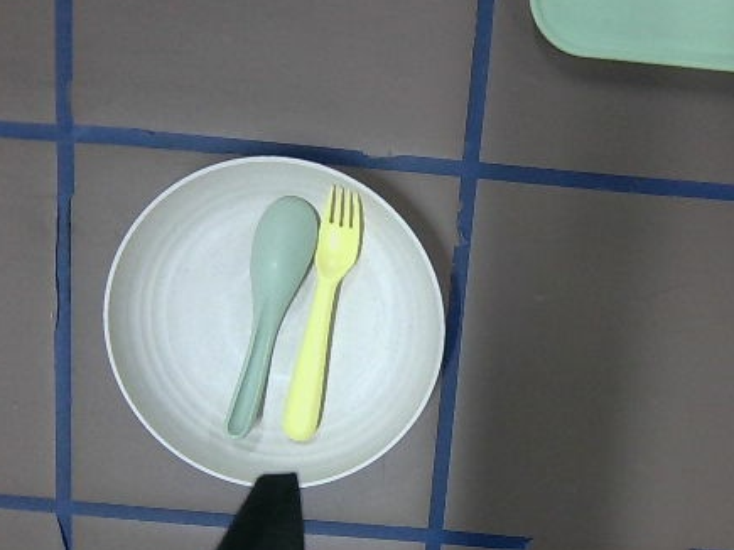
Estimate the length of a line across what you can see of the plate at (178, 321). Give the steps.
True span ≈ 20.2 cm
Edges: (103, 322), (444, 322)
Span in pixels = 444 − 103 = 341 px
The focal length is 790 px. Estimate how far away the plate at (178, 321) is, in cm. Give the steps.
Depth = focal length × true span / span in pixels = 790 × 20.2 / 341 = 46.8 cm
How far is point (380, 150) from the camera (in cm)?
47.1
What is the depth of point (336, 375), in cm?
49.4
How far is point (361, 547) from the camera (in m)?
0.52
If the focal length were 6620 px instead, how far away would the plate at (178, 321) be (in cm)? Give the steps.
Depth = focal length × true span / span in pixels = 6620 × 20.2 / 341 = 392.2 cm
